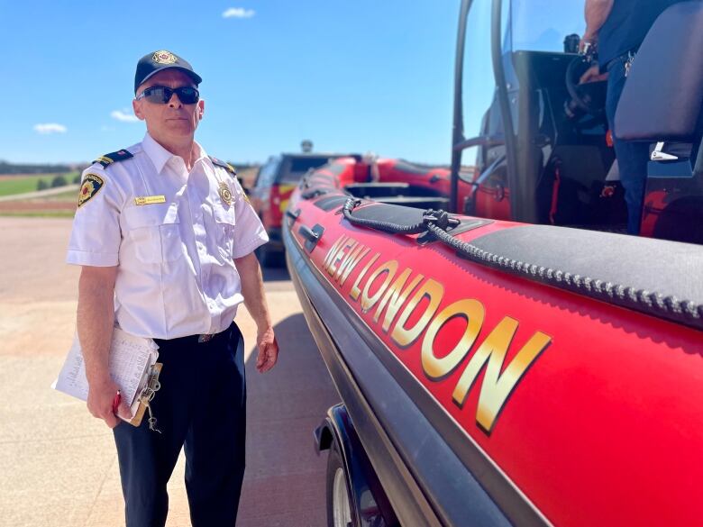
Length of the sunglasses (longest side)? about 0.16 m
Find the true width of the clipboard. about 0.24 m
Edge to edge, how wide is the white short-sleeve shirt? about 0.51 m
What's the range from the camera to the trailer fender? about 1.55 m
